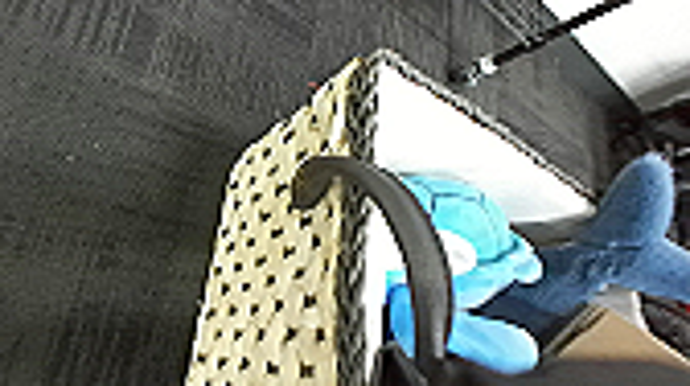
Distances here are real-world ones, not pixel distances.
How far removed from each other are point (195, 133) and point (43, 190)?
18.8 cm

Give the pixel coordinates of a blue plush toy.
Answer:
(462,236)

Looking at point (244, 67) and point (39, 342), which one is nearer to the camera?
point (39, 342)

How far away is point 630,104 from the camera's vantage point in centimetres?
160.1

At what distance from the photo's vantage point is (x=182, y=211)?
489mm

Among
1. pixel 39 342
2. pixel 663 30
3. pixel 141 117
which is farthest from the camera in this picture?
pixel 663 30

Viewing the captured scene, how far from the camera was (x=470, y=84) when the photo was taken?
3.056ft

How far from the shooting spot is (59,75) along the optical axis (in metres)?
0.43

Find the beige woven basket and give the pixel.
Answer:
(277,289)

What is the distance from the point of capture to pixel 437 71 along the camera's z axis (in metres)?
0.92

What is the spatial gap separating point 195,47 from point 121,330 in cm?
39.6

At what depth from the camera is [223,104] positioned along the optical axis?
55.3cm

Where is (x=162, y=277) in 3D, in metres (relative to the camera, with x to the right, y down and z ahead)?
(-0.223, 0.093, 0.460)

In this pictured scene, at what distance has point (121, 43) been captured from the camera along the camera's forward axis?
0.48 metres

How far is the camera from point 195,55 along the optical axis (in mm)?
537

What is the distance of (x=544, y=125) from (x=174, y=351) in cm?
131.0

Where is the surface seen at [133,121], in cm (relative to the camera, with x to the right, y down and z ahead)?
(-26.5, -10.5, 47.0)

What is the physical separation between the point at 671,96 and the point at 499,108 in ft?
3.24

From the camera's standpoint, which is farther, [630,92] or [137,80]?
[630,92]
